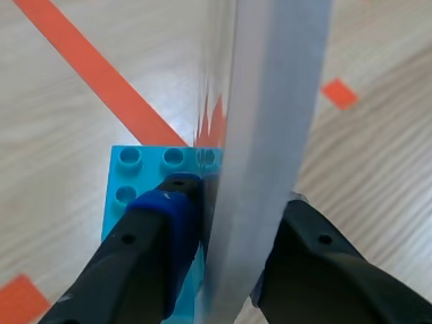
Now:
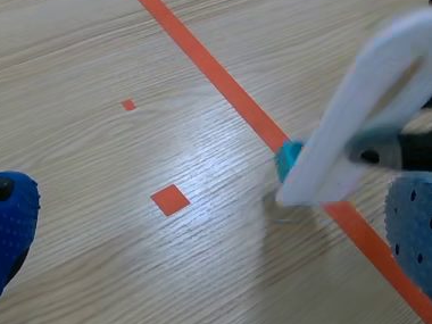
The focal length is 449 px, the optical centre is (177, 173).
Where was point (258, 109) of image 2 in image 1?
[165, 130]
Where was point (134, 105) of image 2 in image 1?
out of view
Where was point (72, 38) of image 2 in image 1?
out of view
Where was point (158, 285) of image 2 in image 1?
out of view
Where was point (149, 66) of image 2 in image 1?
out of view
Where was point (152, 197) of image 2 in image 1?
out of view
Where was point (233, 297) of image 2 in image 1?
out of view
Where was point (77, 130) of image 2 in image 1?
out of view
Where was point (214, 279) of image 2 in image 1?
out of view
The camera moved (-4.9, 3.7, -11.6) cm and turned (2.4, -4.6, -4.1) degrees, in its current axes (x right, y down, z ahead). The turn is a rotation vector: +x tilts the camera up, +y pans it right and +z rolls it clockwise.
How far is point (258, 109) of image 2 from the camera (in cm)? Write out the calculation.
In image 1: (165, 130)
Lens distortion: small
Corrected for the turn = (165, 130) rotated by (-2.4, 4.6, 4.1) degrees = (203, 149)
Disparity in x = 203 − 258 = -55 px
Pixels from centre = 203 − 177 = 26 px
Depth = (focal length × move right − pixels from centre × move ahead) / disparity = (449 × (-4.9) − 26 × (-11.6)) / (-55) = (-2200.1 − (-301.6)) / (-55) = -1898.5 / (-55) = 34.5 cm
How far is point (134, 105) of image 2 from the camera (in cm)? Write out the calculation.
In image 1: out of view, so can't triangulate
Depth ≈ 33.2 cm
